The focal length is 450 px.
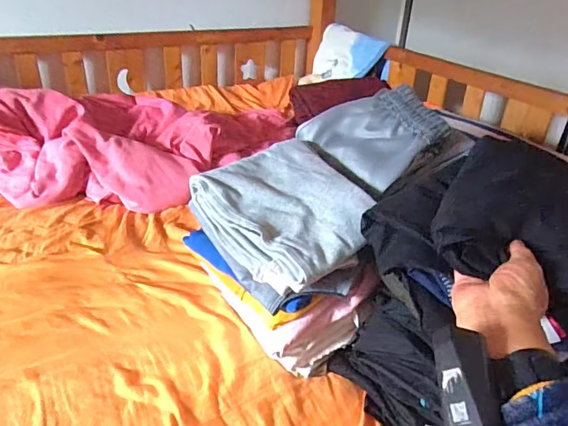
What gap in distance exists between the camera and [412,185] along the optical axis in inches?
22.65

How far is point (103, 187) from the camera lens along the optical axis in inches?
37.94

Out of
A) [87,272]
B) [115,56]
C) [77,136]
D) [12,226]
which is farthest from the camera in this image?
[115,56]

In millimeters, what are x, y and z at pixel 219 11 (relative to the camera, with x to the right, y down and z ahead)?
(-280, -877, 1940)

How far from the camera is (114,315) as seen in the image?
680 mm

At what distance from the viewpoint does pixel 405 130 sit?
2.111 feet

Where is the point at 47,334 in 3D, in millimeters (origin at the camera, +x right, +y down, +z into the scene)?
(-340, 175, 642)

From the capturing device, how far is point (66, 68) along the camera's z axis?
151.6cm

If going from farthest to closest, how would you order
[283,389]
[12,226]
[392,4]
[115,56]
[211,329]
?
1. [392,4]
2. [115,56]
3. [12,226]
4. [211,329]
5. [283,389]

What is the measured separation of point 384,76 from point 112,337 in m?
1.294

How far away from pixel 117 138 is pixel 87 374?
59.8cm

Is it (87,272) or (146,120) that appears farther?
(146,120)

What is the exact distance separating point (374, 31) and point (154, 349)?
6.312 ft

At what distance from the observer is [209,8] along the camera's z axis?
1914 mm

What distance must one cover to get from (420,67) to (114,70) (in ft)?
3.370

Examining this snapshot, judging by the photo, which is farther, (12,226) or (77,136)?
(77,136)

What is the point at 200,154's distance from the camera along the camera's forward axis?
3.431 ft

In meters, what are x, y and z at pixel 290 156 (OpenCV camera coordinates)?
(0.010, -0.080, 0.631)

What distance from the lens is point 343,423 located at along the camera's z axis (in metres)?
0.549

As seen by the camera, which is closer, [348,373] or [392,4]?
[348,373]

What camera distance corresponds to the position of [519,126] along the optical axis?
114.5cm

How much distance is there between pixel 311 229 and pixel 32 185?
0.696 metres

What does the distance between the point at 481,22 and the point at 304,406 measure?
6.532 ft
